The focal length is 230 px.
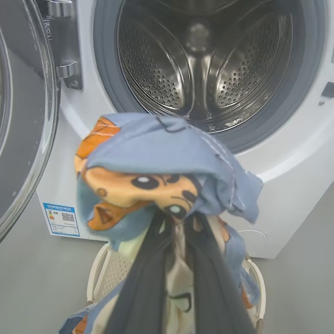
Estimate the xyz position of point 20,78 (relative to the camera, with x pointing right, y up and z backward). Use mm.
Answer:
(-122, 74, -193)

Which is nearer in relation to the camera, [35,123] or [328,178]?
[35,123]

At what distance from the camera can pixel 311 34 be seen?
27.8cm

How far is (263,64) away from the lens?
37.5 centimetres

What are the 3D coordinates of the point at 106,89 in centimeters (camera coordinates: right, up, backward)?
(-9.1, 11.7, -34.7)

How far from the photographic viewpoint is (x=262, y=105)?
381 mm

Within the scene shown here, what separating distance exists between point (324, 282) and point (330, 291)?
24 mm

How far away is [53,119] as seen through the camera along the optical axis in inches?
8.19

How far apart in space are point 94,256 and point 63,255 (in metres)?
0.070

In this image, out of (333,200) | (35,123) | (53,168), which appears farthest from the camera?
(333,200)

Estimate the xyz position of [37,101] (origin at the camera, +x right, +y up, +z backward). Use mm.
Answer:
(-111, 56, -199)

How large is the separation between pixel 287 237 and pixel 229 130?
307 millimetres

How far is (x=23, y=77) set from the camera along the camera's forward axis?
19.2 centimetres

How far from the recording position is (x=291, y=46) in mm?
313

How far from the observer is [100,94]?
352mm

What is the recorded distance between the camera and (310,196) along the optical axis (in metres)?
0.429

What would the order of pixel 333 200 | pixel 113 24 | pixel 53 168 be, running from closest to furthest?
pixel 113 24 → pixel 53 168 → pixel 333 200

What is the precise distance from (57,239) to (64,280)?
0.105 meters

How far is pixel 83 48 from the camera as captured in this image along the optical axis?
31.4 cm

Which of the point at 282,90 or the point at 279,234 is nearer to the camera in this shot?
the point at 282,90

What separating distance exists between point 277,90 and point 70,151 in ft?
1.187

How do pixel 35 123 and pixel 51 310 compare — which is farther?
pixel 51 310

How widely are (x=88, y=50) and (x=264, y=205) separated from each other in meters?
0.414
